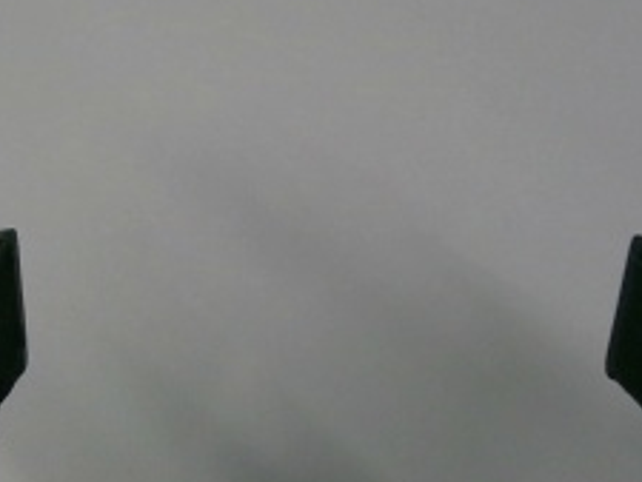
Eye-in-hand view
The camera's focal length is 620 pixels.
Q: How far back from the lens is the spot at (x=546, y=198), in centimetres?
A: 19.6 centimetres.
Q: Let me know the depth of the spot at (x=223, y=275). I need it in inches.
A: 7.0 inches.
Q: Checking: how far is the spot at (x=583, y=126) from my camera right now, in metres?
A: 0.213 metres.
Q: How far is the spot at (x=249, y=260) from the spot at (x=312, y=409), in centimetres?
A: 4.6 centimetres.
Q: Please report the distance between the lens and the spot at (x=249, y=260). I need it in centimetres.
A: 18.0 centimetres.
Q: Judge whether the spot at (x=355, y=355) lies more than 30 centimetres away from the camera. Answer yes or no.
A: No.
